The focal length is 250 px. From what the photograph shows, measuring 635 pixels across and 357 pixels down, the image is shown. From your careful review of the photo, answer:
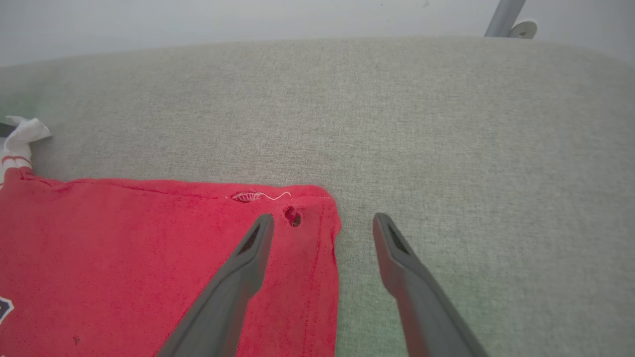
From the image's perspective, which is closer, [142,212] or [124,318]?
[124,318]

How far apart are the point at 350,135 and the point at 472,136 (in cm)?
9.3

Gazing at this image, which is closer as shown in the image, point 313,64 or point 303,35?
point 313,64

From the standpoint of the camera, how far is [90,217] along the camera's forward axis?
0.18 m

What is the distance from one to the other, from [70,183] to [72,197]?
0.044 ft

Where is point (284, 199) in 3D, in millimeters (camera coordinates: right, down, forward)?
(-22, 15, 169)

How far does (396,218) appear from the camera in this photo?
0.523ft

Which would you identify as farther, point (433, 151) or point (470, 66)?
point (470, 66)

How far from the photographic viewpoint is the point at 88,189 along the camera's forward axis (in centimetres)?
18.9

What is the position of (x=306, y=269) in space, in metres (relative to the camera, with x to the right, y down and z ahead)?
(-0.006, 0.054, 0.144)

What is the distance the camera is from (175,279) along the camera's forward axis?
15.3 cm

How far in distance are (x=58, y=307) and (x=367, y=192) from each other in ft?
0.73

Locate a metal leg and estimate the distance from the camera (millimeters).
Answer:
(503, 17), 378 millimeters

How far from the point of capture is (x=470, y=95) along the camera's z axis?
0.21 m

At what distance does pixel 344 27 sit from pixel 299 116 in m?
0.27

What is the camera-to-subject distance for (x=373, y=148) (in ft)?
0.61

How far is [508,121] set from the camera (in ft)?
0.63

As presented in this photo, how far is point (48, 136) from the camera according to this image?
0.773 feet
